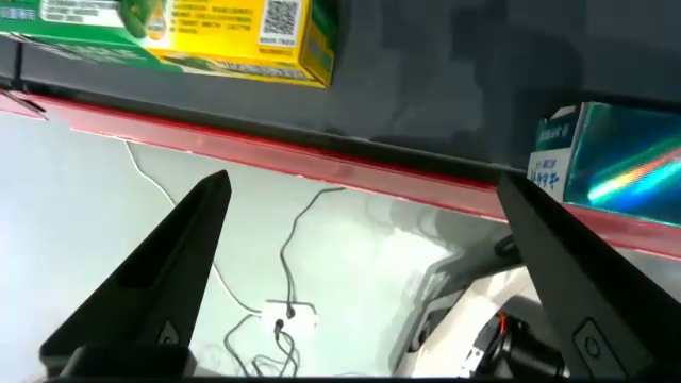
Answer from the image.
How far from the camera would you say the point at column 57, row 307 is (m)? Roughly is fine. Reply in plain English.
It's about 1.5 m away.
Please give distance of the point at column 122, row 187 from the point at column 249, row 213. Give it in m. Roughly is fine. Reply in plain English.
It comes to 0.5 m.
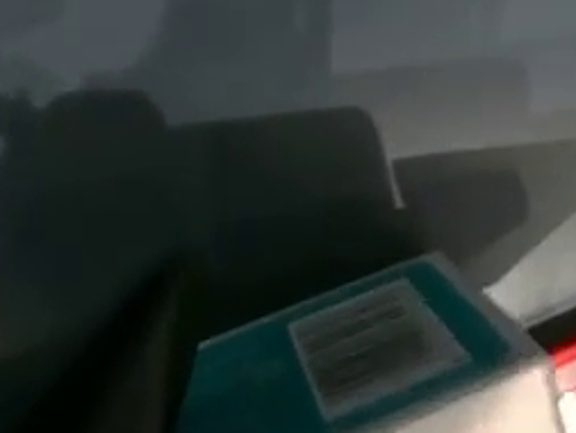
How far from the camera would you say the point at column 486, row 431 is (m)? Roughly is fine. Reply in plain English.
It's about 0.1 m away.
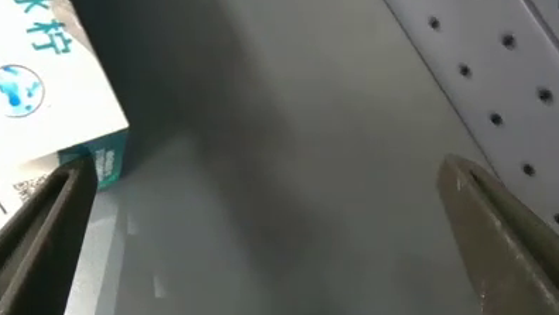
How far from the camera would you say the point at column 284, row 143 is (m)? Roughly is fine. Reply in plain English.
It's about 0.2 m away.
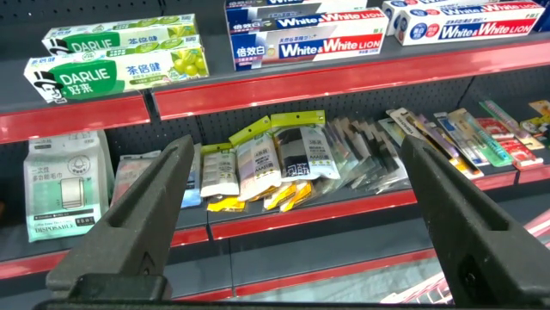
How far from the camera would you say the point at column 370, row 50 is (m)? Roughly is fine. Reply in plain English.
It's about 0.4 m away.
